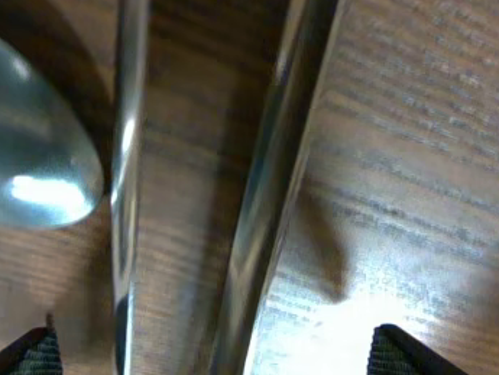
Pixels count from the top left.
Which side of the frame, right or left, would you cut away to lose the long metal handle @ x=276, y=170 while keeping the slim metal utensil handle @ x=128, y=62? Return JSON.
Answer: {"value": "right"}
If crop_x is updated from the slim metal utensil handle @ x=128, y=62's center x to the long metal handle @ x=276, y=170's center x, does the crop move toward the right or left? Return JSON.
Answer: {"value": "right"}
